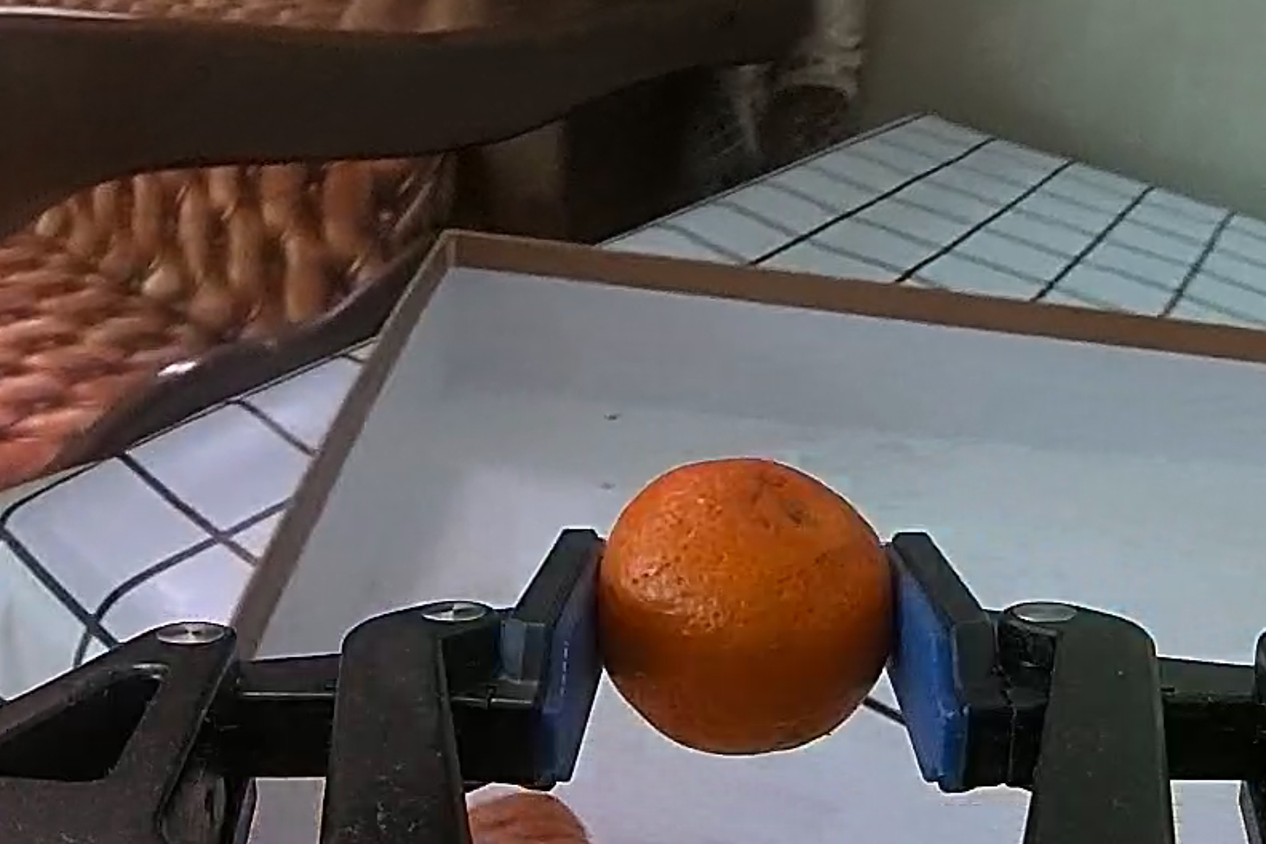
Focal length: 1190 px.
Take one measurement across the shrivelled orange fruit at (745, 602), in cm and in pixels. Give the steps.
Physical size ~ 3.4 cm
Opposite edges: (745, 459), (745, 753)
Apparent size = 753 - 459 = 294 px
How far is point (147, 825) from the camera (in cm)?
6.3
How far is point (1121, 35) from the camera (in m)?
0.653
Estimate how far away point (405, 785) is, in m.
0.073
